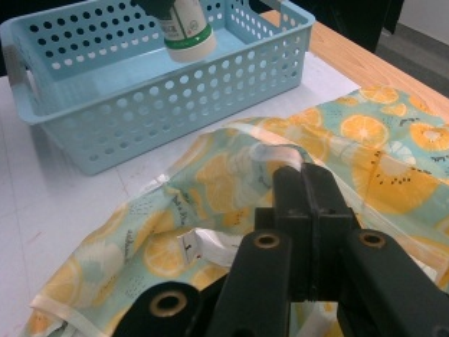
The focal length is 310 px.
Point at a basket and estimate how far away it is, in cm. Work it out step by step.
Position in the image: (115, 100)
Opposite edges: (16, 104), (308, 36)
Apparent size = √((308 - 16)² + (104 - 36)²) = 300 px
Actual size ≈ 28.0 cm
Depth = focal length × actual size / apparent size = 310 × 28.0 / 300 = 28.9 cm
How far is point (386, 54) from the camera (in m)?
1.671
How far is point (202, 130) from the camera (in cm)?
35.0
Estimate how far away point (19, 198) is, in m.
0.295
